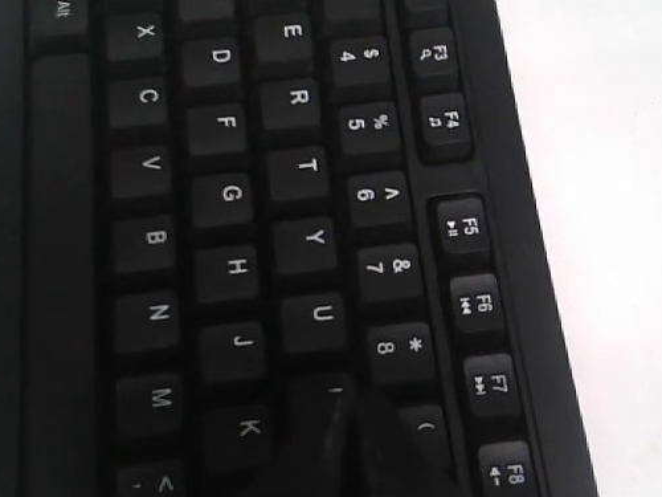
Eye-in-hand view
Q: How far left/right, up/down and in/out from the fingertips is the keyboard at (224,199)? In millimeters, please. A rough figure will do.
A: 30 to the left / 39 up / 57 forward
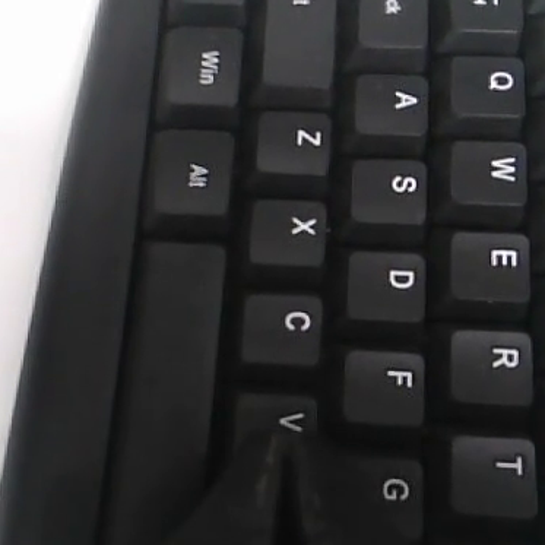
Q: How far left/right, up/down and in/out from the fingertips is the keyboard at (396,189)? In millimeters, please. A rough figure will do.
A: 22 to the right / 49 up / 39 forward
